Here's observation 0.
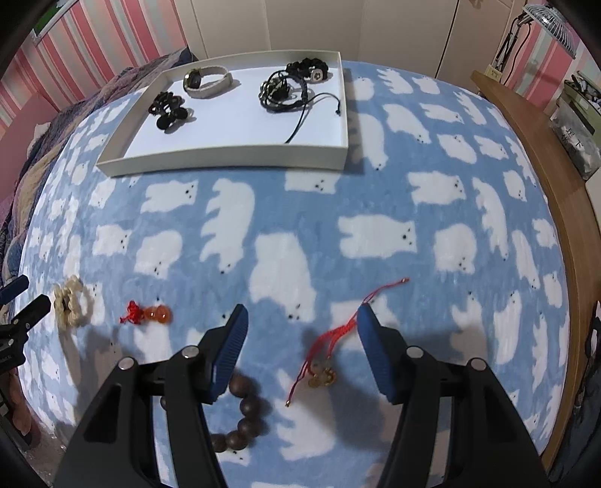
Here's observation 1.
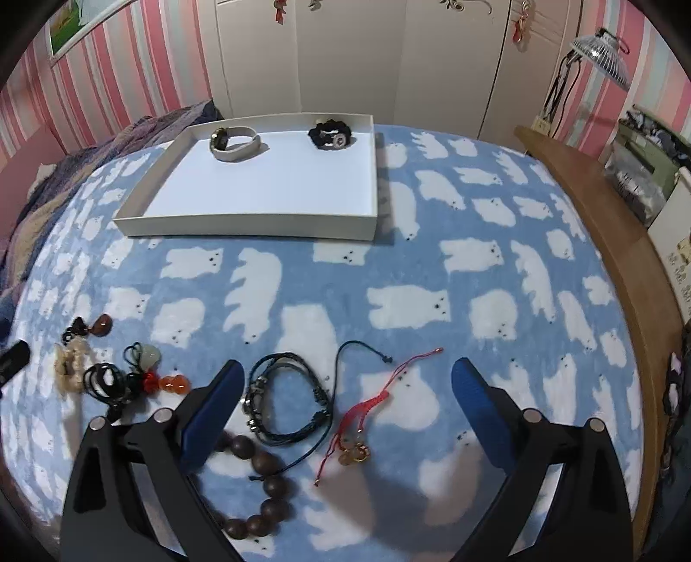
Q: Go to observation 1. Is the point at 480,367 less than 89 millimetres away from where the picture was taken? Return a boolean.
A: false
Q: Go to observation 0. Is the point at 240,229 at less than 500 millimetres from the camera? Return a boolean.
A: true
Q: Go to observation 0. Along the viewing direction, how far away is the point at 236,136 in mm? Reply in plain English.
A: I'd estimate 245 millimetres.
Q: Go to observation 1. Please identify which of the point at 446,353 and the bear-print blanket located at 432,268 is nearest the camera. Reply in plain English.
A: The point at 446,353 is closest.
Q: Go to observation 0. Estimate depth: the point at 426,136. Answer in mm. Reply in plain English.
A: The point at 426,136 sits about 239 millimetres away.
